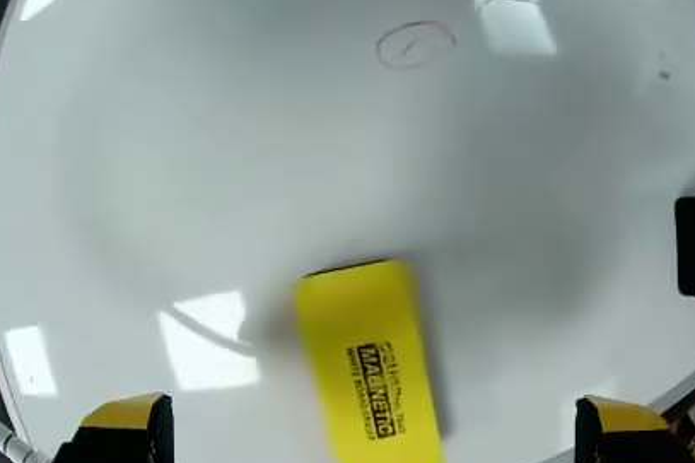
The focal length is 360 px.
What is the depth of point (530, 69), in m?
0.18
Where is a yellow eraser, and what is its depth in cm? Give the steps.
Location: (356, 311)
Endpoints: (318, 387), (426, 368)
Apparent size = √((426 - 318)² + (387 - 368)²) = 110 px
Actual size ≈ 4.6 cm
Depth = focal length × actual size / apparent size = 360 × 4.6 / 110 = 15.1 cm
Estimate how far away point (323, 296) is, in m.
0.14
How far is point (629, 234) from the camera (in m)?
0.19
